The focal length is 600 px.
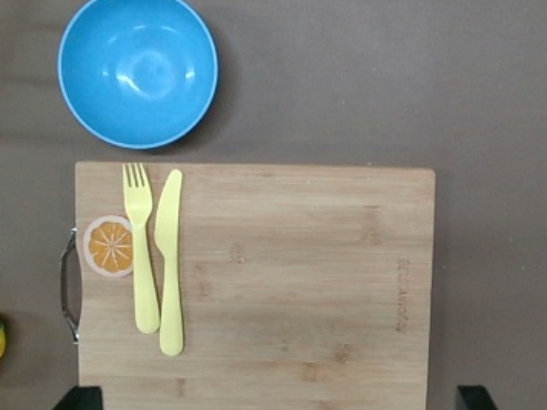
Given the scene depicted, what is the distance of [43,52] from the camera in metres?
0.563

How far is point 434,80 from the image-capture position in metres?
0.535

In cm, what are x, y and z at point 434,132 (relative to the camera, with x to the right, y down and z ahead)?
(14.9, -6.7, 54.1)

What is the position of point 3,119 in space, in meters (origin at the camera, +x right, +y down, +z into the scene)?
(-0.253, -0.082, 0.574)

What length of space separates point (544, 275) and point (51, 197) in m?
0.473

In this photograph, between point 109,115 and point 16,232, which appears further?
point 16,232

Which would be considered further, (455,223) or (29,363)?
(29,363)

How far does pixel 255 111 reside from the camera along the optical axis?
55.4 centimetres

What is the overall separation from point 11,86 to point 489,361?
522mm

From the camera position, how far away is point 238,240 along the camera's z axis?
1.827 feet

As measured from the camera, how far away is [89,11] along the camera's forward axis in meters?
0.510

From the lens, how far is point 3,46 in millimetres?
566

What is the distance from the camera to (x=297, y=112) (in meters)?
0.551

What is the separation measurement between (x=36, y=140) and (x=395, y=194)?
1.116 ft

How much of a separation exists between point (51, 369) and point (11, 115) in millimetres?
247

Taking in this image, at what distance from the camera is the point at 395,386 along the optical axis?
0.562 metres

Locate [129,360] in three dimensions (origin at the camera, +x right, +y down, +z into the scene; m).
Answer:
(-0.135, 0.146, 0.581)

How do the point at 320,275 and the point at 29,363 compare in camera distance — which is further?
the point at 29,363

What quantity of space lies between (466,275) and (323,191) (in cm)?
15.8

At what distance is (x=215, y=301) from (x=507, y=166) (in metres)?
0.300

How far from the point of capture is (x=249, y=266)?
0.559 metres
